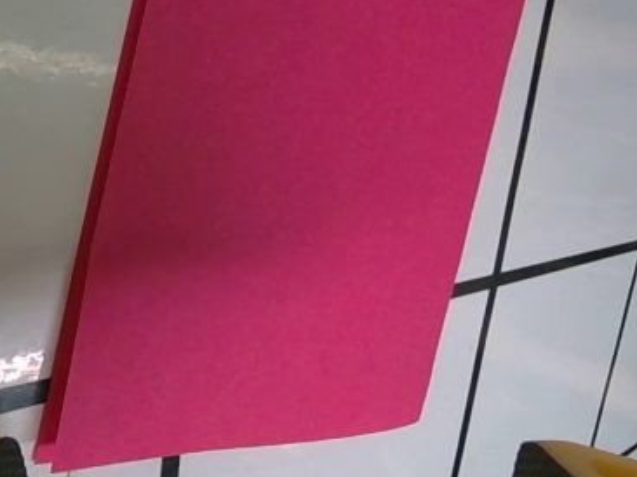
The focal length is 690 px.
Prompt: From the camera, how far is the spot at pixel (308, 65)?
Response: 12.0 cm

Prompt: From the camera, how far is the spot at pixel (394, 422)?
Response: 17.1 cm

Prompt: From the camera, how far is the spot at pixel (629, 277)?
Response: 25.8 cm

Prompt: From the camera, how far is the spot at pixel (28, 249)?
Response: 9.2 cm

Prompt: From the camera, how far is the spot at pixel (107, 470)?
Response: 11.3 cm

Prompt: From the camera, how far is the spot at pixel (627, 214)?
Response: 24.1 cm

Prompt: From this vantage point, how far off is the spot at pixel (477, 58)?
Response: 15.4 cm

